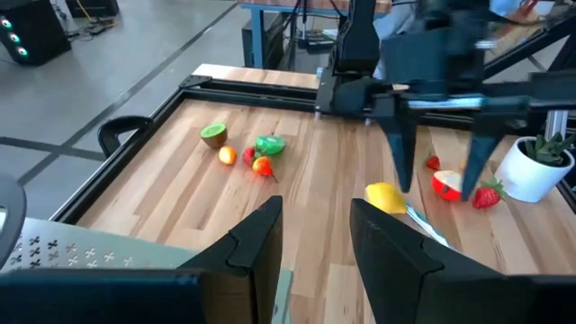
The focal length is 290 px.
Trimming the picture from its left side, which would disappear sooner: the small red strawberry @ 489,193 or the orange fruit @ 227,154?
the orange fruit
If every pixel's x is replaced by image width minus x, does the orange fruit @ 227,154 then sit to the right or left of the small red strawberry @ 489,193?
right
